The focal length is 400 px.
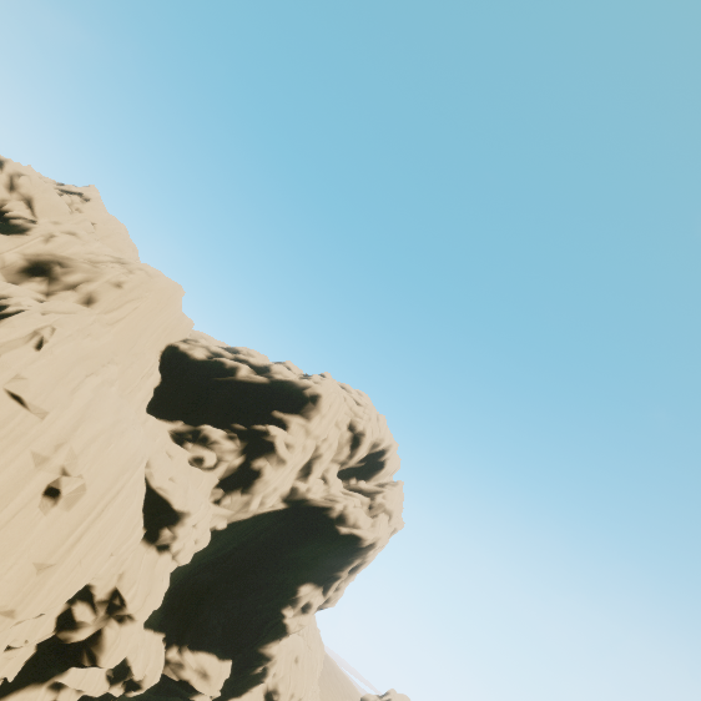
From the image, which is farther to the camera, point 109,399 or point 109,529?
point 109,399

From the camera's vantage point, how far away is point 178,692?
39.0 meters

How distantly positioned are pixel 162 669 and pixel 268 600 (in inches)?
401

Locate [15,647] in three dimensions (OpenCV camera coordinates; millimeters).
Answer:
(-16331, 14481, 19949)

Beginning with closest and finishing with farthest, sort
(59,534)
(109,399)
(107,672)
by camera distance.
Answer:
(59,534) → (109,399) → (107,672)

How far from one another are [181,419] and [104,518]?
13.5m

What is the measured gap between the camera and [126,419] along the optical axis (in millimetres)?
22729

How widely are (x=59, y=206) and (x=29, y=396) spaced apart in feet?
83.5

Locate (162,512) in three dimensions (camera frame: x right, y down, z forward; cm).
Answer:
(-1189, 1020, 2559)

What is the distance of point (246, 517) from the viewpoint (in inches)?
1399

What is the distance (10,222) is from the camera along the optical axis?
2895cm

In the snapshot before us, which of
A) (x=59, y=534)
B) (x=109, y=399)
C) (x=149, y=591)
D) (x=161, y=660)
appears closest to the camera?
(x=59, y=534)

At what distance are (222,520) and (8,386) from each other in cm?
2159

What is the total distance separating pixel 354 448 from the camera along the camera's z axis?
139ft

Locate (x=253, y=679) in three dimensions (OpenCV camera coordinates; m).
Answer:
(-10.49, 35.48, 43.92)

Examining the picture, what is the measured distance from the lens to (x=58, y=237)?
94.3ft

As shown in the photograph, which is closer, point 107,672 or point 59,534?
point 59,534

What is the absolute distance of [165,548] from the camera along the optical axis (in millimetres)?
28185

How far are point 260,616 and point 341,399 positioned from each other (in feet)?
78.4

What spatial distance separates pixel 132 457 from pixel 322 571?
28.8m

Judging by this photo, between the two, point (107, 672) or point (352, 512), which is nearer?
point (107, 672)

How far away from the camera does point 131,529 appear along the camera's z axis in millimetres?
22126

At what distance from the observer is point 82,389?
20124 millimetres
